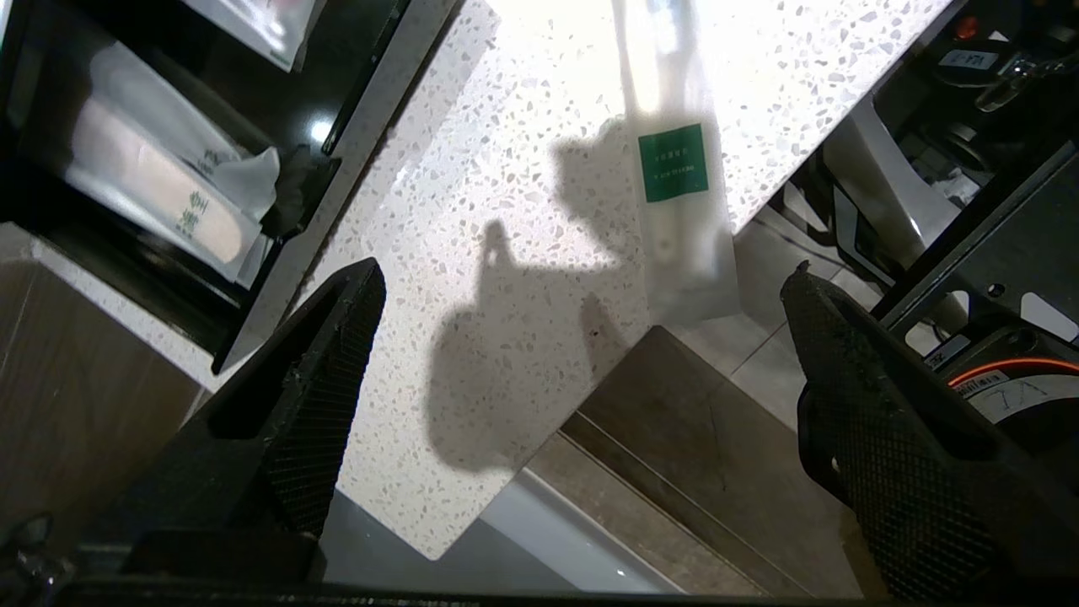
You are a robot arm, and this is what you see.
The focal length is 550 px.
How wide is the green square label, so I know how far to open the claw?
(1) 2.7 cm
(2) 1.3 cm
(1) 2.7 cm

